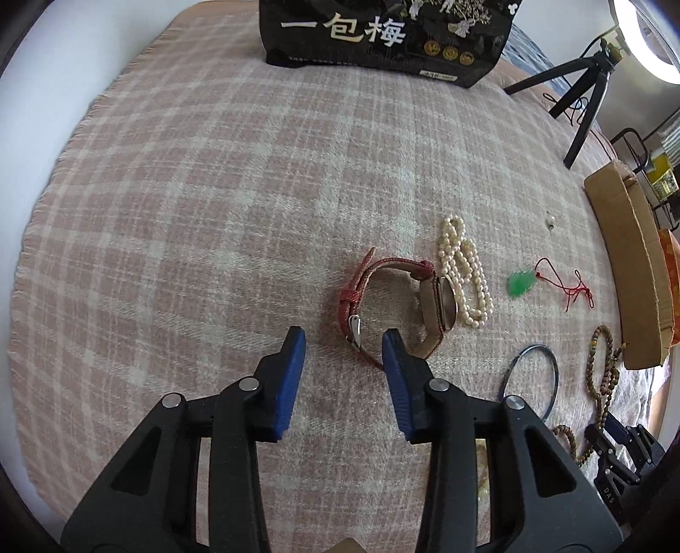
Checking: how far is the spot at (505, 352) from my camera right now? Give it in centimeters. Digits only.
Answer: 14.2
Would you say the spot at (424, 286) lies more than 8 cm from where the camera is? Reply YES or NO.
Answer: YES.
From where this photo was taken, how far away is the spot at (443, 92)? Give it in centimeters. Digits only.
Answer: 20.8
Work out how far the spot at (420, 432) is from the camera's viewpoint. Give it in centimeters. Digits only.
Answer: 6.0
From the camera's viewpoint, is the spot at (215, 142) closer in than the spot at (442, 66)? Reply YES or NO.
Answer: YES.
